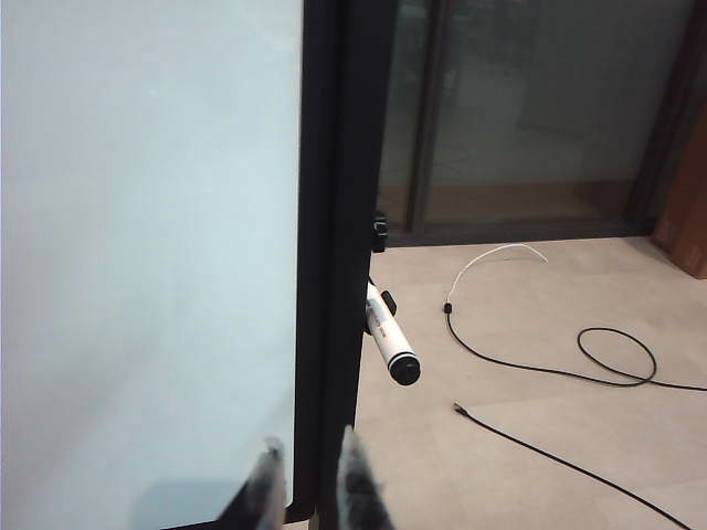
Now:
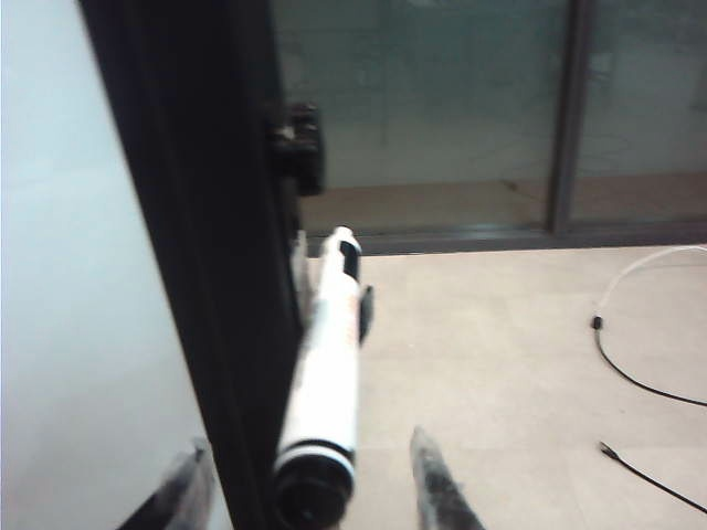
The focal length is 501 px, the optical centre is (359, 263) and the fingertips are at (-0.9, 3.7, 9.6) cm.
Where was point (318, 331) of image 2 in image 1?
[379, 313]
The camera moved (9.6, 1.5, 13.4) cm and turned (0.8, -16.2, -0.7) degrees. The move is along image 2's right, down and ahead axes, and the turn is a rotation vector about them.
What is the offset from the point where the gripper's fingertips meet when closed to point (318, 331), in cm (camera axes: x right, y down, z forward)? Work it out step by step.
Same point in image 1: (379, 313)
Lens distortion: small
Corrected for the turn = (379, 313) rotated by (-0.8, 16.2, 0.7) degrees = (526, 324)
Parallax in x = 526 − 318 = 208 px
Pixels from centre = 526 − 359 = 167 px
Depth = (focal length × move right − pixels from centre × move ahead) ÷ parallax = (501 × 9.6 − 167 × 13.4) ÷ 208 = (4809.6 − 2237.8) ÷ 208 = 2571.8 ÷ 208 = 12.4 cm
Right of the camera = (x − centre x) × depth ÷ focal length = (318 − 359) × 12.4 ÷ 501 = -1.0 cm
Down from the camera = (y − centre y) × depth ÷ focal length = (331 − 263) × 12.4 ÷ 501 = 1.7 cm
From the fingertips = (right, down, depth) − fingertips = (-1.0, 1.7, 12.4) − (-0.9, 3.7, 9.6) = (-0.1, -2.0, 2.8) cm
Between the fingers? no
